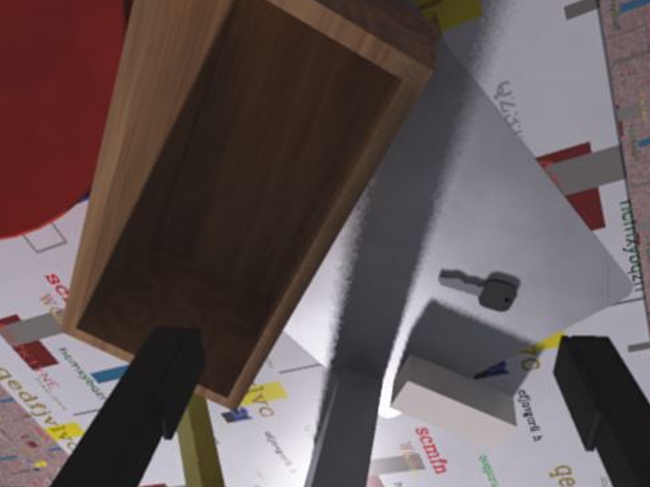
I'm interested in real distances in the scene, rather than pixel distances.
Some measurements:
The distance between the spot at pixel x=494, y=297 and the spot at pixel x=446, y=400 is 0.079 m.
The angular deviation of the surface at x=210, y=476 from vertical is 0°.
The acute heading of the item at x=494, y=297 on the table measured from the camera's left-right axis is 13°.
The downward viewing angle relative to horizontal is 58°.
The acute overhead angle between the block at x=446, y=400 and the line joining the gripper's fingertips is 23°.
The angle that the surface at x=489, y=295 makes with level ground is 1°.
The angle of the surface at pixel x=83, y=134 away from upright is 55°.
